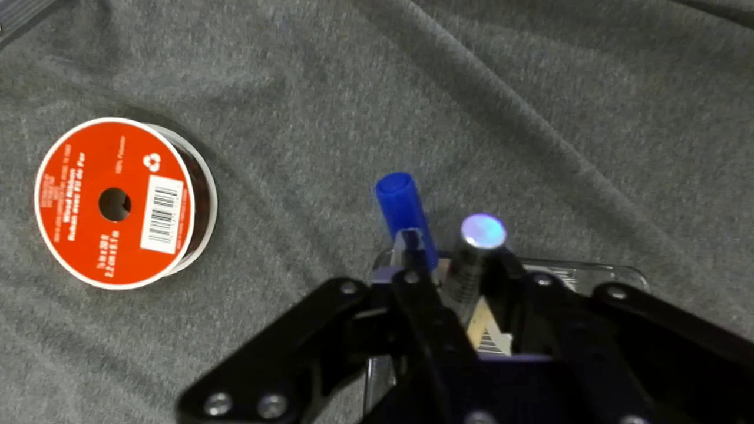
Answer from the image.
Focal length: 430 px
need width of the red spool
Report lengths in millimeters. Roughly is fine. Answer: 106
